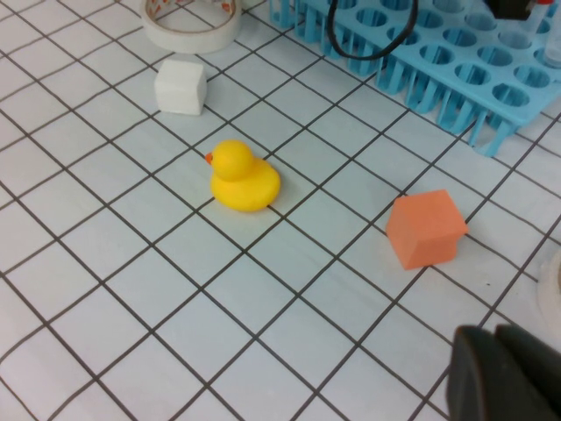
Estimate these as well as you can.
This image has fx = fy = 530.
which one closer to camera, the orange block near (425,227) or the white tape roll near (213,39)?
orange block
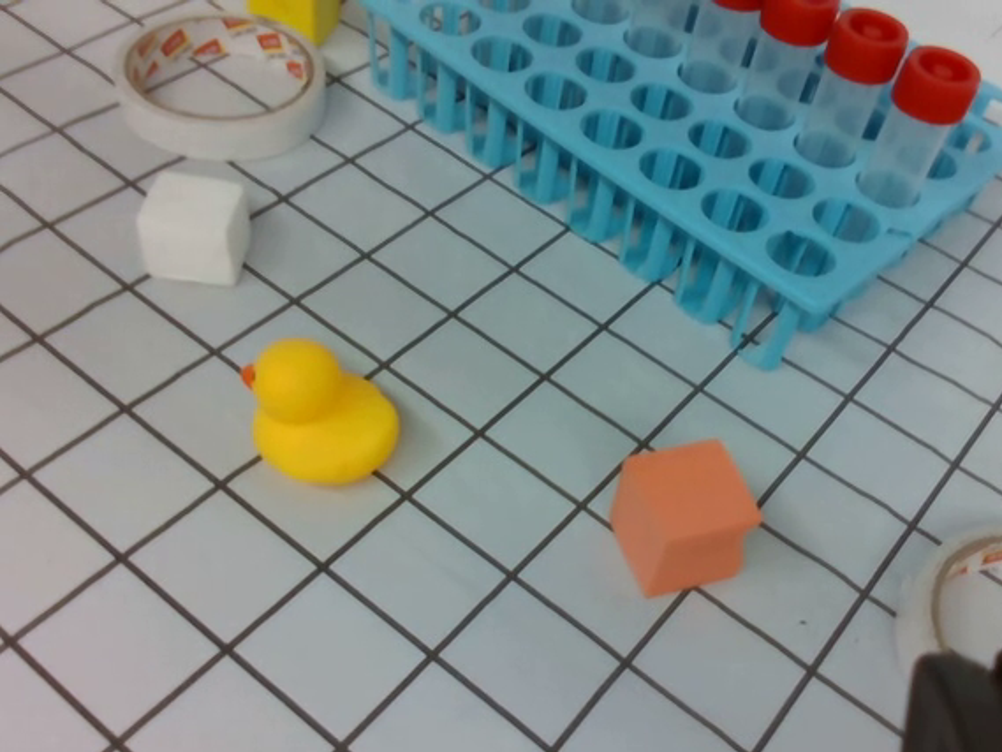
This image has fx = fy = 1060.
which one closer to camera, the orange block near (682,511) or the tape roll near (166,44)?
orange block
